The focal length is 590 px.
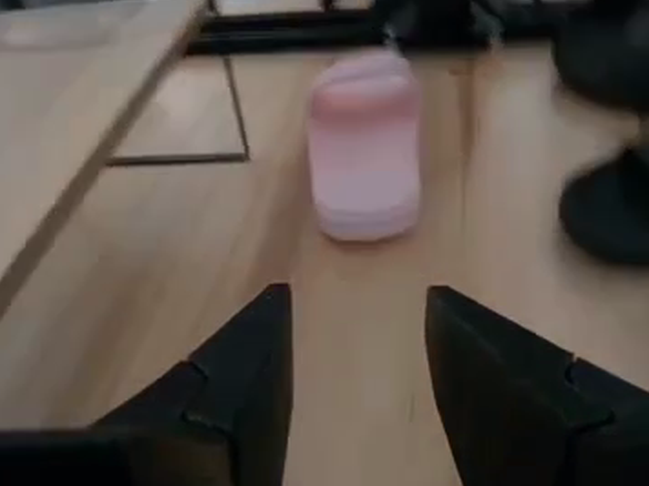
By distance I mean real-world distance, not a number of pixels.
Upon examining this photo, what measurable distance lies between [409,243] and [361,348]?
9.6cm

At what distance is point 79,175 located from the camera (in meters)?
0.280

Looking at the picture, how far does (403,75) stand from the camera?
0.482 m

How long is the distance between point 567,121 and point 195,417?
512 mm

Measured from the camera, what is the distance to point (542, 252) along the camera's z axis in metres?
0.400

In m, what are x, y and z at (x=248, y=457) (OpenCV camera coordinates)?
(-0.009, 0.024, 0.067)

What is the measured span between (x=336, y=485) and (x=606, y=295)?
0.655ft

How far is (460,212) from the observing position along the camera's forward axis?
438 millimetres

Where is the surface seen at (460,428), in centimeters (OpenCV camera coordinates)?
(2.0, 2.8, 9.1)

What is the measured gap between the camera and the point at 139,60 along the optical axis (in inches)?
14.40

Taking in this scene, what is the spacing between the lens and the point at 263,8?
0.804 meters

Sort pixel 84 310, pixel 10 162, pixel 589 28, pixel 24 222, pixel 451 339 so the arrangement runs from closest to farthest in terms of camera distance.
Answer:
1. pixel 451 339
2. pixel 24 222
3. pixel 10 162
4. pixel 84 310
5. pixel 589 28

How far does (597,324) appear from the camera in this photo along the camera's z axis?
35.2 centimetres

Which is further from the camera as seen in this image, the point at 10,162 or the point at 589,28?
the point at 589,28

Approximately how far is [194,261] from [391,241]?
14.6 cm

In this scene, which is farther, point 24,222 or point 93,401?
point 93,401

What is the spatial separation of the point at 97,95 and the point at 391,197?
0.203 m

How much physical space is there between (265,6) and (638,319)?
65.1cm

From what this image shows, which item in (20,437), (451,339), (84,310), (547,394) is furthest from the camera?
(84,310)

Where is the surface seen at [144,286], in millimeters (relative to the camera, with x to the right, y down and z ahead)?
(-130, 31, 426)

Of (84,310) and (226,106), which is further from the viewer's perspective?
(226,106)

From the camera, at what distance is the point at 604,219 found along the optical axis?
0.378m

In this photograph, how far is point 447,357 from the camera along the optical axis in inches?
3.73
